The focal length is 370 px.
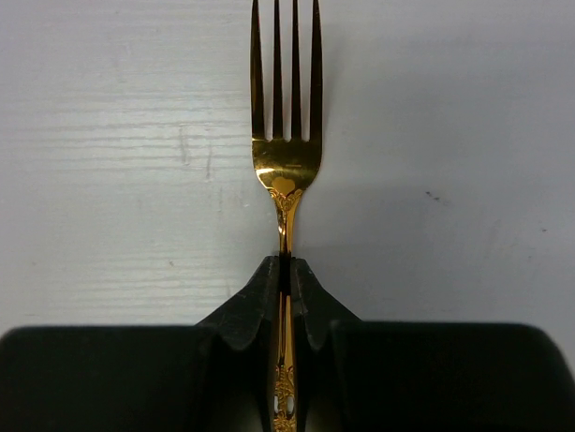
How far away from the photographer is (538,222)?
0.147 meters

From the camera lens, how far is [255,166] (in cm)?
13.2

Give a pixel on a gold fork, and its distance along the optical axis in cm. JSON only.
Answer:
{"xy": [287, 158], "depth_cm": 13.2}

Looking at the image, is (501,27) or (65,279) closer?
(501,27)

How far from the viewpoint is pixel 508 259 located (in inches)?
5.87

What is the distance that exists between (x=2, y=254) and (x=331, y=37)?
160 millimetres

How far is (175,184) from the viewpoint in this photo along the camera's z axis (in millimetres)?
145

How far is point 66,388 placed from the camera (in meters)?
0.030

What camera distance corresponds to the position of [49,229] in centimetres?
15.0

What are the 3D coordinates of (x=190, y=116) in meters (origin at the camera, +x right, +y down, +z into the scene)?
(-0.037, -0.038, 0.140)

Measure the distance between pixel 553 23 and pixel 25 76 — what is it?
0.647ft

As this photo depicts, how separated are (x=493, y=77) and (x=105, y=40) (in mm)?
145

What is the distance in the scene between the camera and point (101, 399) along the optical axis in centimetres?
3.0

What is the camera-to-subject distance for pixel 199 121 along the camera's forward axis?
0.461 feet

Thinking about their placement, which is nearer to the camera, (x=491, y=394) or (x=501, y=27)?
(x=491, y=394)

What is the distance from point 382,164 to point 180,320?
106 millimetres

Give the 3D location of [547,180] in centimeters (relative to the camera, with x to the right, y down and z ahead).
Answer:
(10.2, -1.4, 14.4)

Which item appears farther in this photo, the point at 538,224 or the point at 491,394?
the point at 538,224
